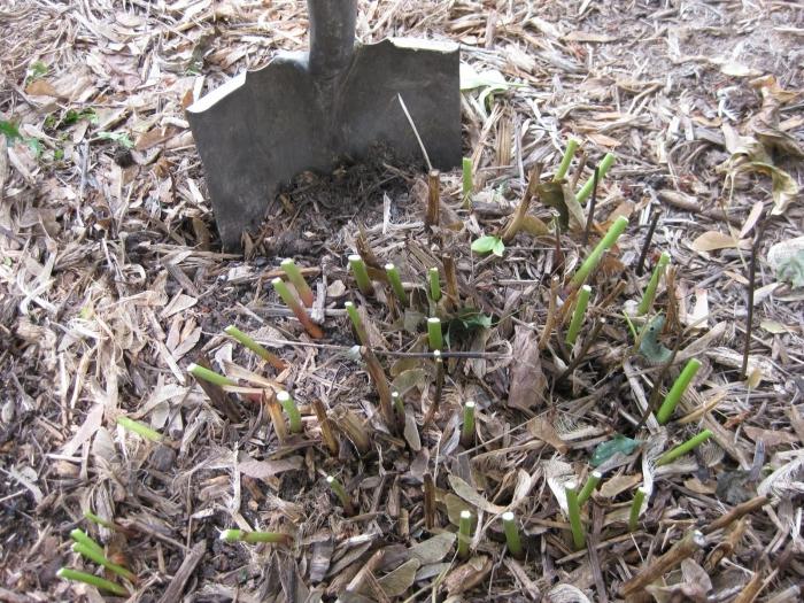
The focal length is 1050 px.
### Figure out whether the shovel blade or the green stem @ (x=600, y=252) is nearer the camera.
green stem

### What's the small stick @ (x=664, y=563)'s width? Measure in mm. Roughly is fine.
11

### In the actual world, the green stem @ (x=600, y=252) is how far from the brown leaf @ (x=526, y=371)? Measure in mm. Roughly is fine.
109

